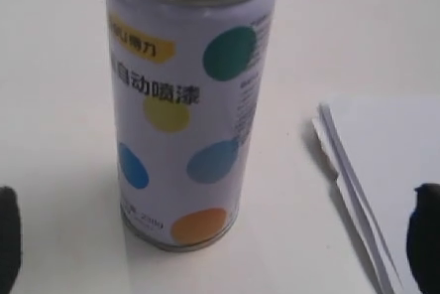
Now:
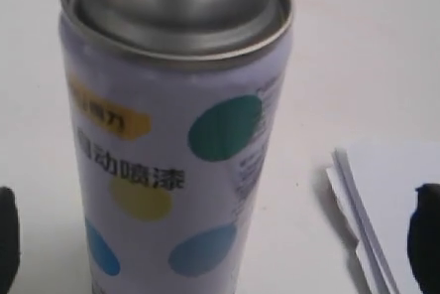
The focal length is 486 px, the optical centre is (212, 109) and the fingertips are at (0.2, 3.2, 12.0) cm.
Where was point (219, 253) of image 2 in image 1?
[226, 165]
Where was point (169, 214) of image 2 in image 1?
[188, 125]
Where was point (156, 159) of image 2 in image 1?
[178, 78]
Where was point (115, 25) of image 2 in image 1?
out of view
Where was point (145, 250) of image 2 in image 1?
[169, 160]
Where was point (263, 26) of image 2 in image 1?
out of view
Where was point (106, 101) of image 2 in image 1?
[142, 34]
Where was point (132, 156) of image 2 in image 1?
[161, 77]
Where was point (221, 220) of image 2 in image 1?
[227, 133]
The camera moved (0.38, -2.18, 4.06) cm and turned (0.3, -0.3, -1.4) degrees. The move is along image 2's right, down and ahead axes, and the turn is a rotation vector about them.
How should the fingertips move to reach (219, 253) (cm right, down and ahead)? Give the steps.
Match in image 1: (226, 165)
Lens distortion: small
Without the rotation = (226, 165) rotated by (-0.3, 0.3, 1.4) degrees = (227, 168)
Disparity in y = 168 - 253 = -85 px
Pixels from centre = 168 - 109 = 59 px
Depth = (focal length · move down - pixels from centre · move ahead) / disparity = (486 · (-2.18) - 59 · 4.06) / (-85) = (-1059.48 - 239.54) / (-85) = -1299.02 / (-85) = 15.3 cm
Right of the camera = (x - centre x) · depth / focal length = (219 - 212) · 15.3 / 486 = 0.2 cm
Down from the camera = (y - centre y) · depth / focal length = (253 - 109) · 15.3 / 486 = 4.5 cm
From the fingertips = (right, down, depth) - fingertips = (0.2, 4.5, 15.3) - (0.2, 3.2, 12.0) = (0.0, 1.3, 3.3) cm
Would the fingertips close on that exact spot? no
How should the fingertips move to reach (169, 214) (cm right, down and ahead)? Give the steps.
Match in image 1: (188, 125)
Lens distortion: small
Without the rotation = (188, 125) rotated by (-0.3, 0.3, 1.4) degrees = (190, 127)
Disparity in y = 127 - 214 = -87 px
Pixels from centre = 127 - 109 = 18 px
Depth = (focal length · move down - pixels from centre · move ahead) / disparity = (486 · (-2.18) - 18 · 4.06) / (-87) = (-1059.48 - 73.08) / (-87) = -1132.56 / (-87) = 13.0 cm
Right of the camera = (x - centre x) · depth / focal length = (169 - 212) · 13.0 / 486 = -1.2 cm
Down from the camera = (y - centre y) · depth / focal length = (214 - 109) · 13.0 / 486 = 2.8 cm
From the fingertips = (right, down, depth) - fingertips = (-1.2, 2.8, 13.0) - (0.2, 3.2, 12.0) = (-1.4, -0.4, 1.0) cm
Would the fingertips close on that exact spot? maybe
